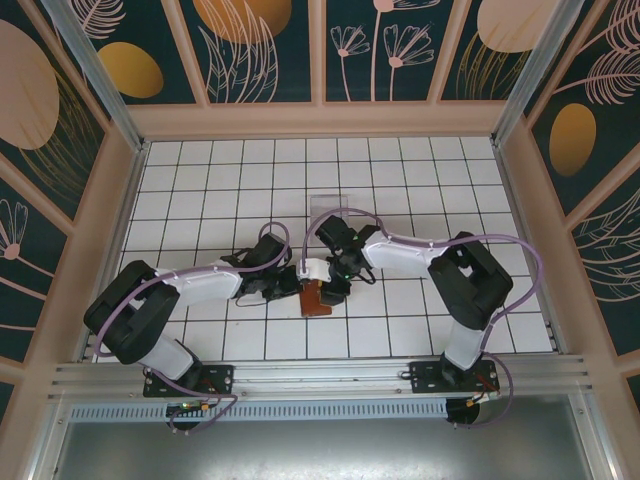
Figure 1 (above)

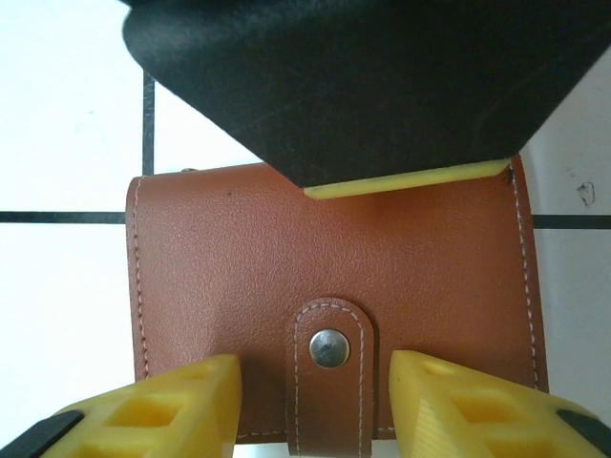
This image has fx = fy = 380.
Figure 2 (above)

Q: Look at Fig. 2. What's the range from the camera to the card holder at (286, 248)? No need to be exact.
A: Approximately 9 cm.
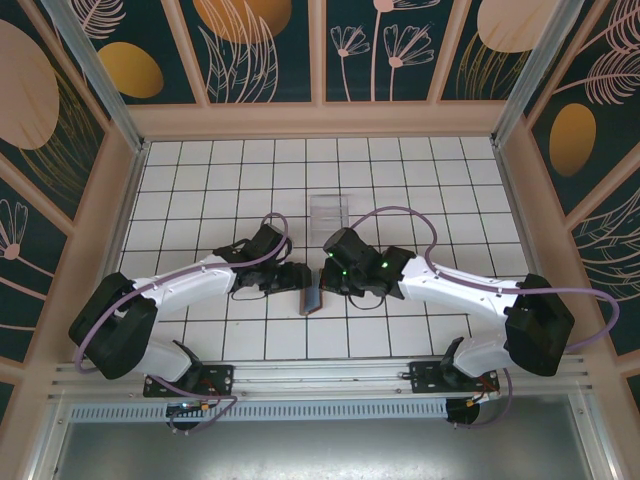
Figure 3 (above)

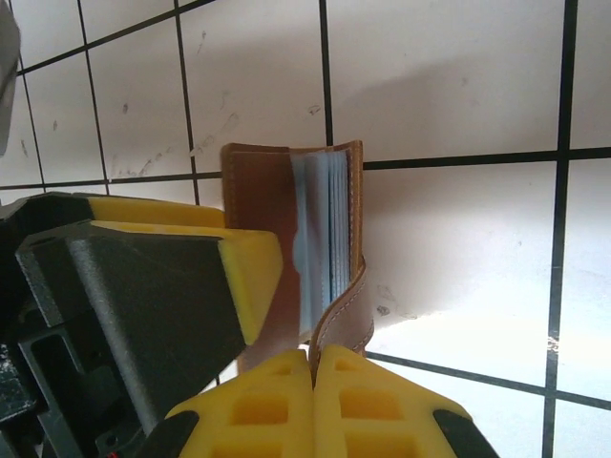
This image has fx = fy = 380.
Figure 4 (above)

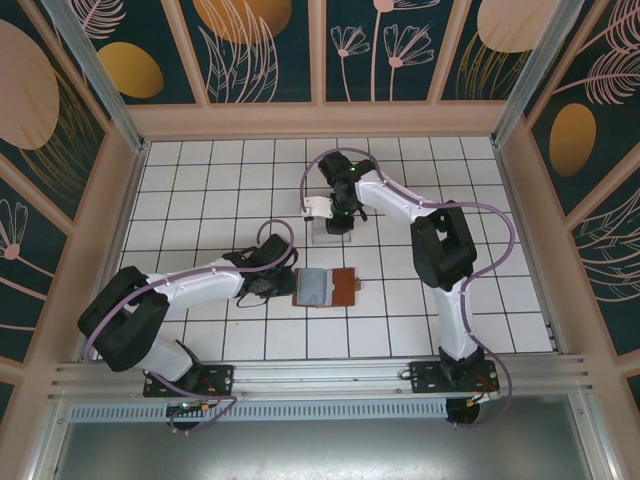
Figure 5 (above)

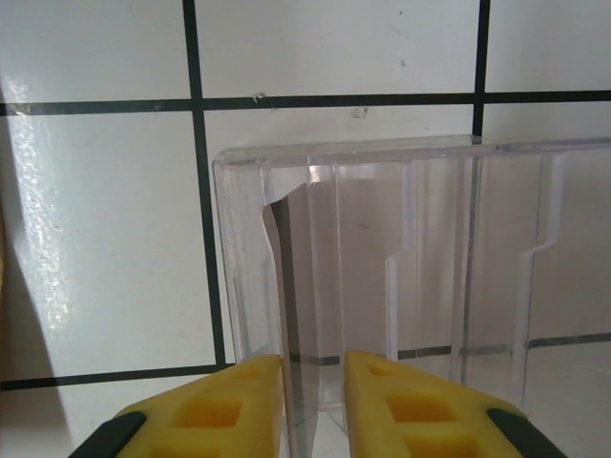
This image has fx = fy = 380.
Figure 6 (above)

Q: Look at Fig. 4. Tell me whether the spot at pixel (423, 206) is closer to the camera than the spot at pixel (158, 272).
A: No
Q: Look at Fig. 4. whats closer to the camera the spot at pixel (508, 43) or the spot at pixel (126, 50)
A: The nearer one is the spot at pixel (508, 43).
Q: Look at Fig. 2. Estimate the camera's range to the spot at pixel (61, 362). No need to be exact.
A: Maybe 13 cm.
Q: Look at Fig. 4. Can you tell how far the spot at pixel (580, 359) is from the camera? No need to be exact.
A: Around 15 cm.
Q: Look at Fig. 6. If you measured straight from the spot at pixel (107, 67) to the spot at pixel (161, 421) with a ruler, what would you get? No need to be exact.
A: I get 11 cm.
